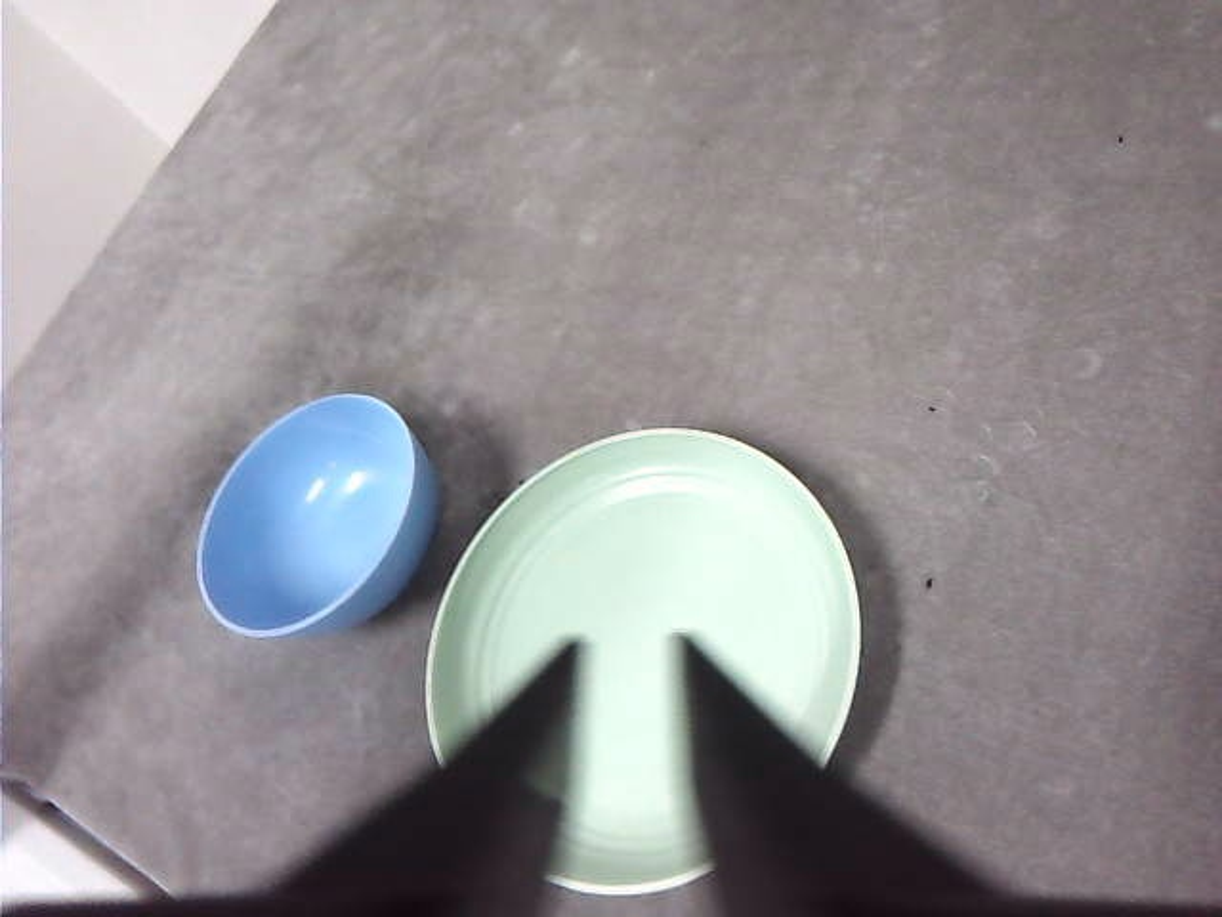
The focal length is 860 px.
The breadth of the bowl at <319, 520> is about 128 millimeters.
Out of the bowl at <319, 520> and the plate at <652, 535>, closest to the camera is the plate.
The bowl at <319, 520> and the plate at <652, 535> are 204 millimeters apart.
